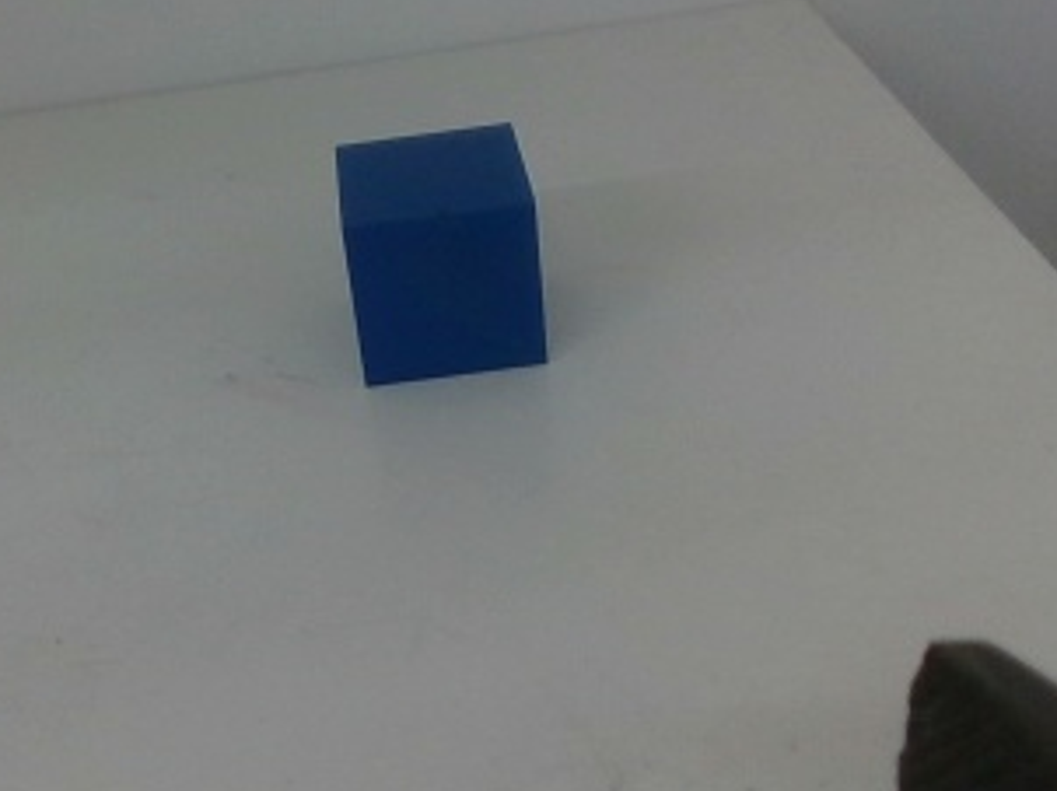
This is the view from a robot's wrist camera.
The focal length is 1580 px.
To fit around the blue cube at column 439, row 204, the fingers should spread 5.0 cm.
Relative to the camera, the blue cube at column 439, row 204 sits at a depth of 41.2 cm.
